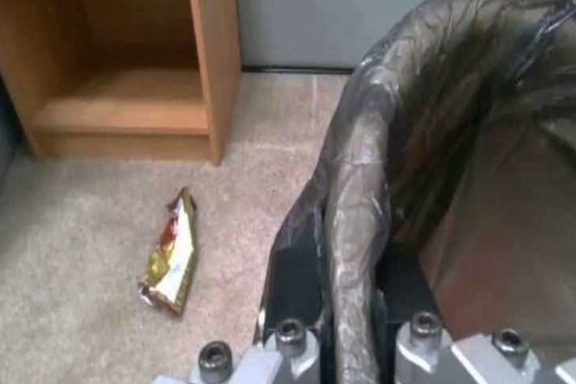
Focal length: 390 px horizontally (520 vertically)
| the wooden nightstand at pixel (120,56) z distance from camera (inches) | 38.7 |
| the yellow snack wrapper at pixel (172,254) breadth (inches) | 2.8 |
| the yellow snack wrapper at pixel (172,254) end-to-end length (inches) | 7.4 |
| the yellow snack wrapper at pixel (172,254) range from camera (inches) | 25.5 |
